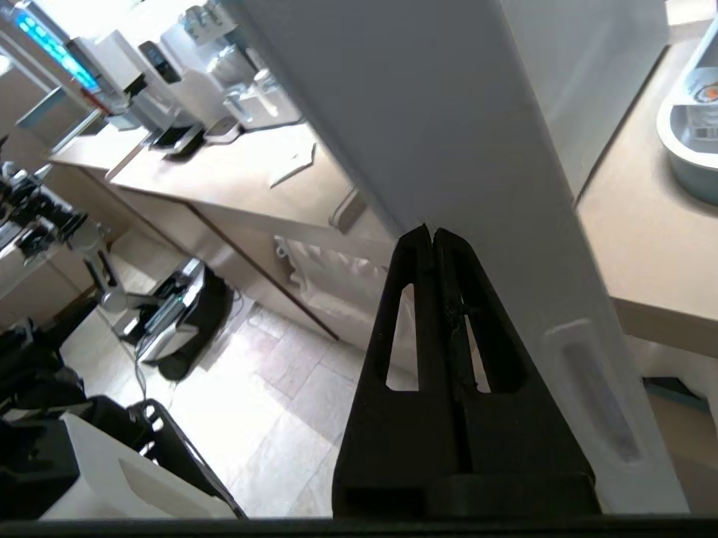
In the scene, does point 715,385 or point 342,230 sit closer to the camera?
point 715,385

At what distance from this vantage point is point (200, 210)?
1.489 m

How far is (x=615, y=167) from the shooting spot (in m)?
0.588

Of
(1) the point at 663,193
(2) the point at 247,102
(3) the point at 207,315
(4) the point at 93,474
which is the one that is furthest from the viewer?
(3) the point at 207,315

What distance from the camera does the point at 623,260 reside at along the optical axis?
0.504 m

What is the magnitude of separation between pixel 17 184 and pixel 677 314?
278.7cm

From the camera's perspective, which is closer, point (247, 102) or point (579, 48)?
point (579, 48)

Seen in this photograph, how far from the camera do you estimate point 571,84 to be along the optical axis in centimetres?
56.3

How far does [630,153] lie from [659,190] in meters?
0.079

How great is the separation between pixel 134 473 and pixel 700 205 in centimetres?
62.5

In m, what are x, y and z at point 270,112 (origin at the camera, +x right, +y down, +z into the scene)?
(-0.239, -0.424, 1.334)

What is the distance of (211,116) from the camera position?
1.559 m

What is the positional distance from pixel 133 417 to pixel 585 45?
829mm

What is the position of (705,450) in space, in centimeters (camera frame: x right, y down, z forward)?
(56.8, 29.9, 75.5)

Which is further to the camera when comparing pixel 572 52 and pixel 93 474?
pixel 572 52

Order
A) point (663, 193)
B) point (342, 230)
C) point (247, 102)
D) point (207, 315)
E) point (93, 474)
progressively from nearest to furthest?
point (93, 474)
point (663, 193)
point (342, 230)
point (247, 102)
point (207, 315)

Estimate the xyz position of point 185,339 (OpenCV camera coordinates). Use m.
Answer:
(-0.991, 0.404, 2.842)

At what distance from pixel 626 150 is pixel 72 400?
32.56 inches

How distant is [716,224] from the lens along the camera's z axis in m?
0.466

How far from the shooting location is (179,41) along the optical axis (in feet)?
4.467

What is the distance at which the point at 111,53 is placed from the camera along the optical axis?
5.284 feet

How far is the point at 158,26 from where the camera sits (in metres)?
1.569

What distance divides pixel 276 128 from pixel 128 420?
2.956ft
